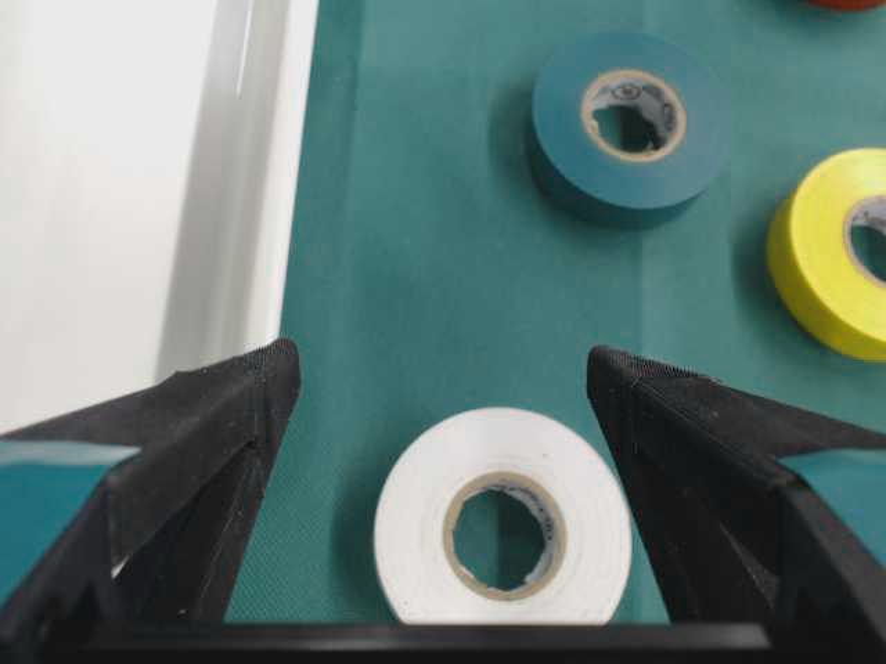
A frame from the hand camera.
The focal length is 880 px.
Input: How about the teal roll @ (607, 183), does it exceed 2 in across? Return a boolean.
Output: True
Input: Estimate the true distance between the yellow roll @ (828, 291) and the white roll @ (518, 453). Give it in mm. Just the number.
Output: 120
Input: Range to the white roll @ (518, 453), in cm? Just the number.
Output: 26.4
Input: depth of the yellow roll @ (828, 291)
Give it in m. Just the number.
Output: 0.292
